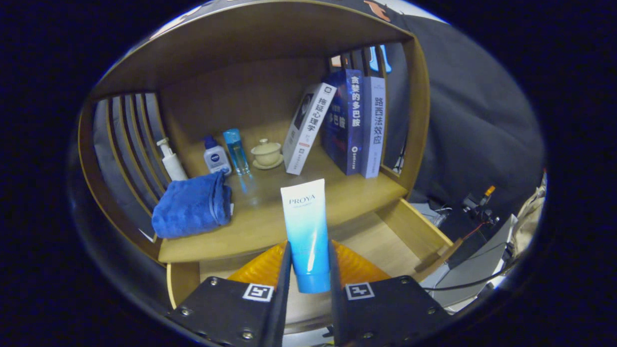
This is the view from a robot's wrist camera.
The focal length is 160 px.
Q: Let me know the depth of the white-and-blue tube at pixel x=307, y=230. Measure in mm. No need to be exact. Number only.
A: 135
Q: How far does the spot at x=277, y=102 lie from the point of view of this shot? Measure in mm. No need to be exact. Number only.
A: 440
Q: depth from camera for the spot at x=229, y=272
Measure in mm. No need to be exact. Number only.
A: 268
Q: Find which of the spot at x=441, y=216 and the spot at x=228, y=170 lies farther from the camera.
A: spot at x=441, y=216
Q: Camera-wise, the spot at x=202, y=153 or the spot at x=435, y=244, which is closer?
A: spot at x=435, y=244
Q: How far is the spot at x=364, y=234 from where the picture was taken? Measure in mm. No need to be exact. Number only.
A: 343
Q: Give the 3D distance separating the white-and-blue tube at pixel x=307, y=230 and the spot at x=229, y=272. Measure in mm. No need to be exact. Number only.
A: 295
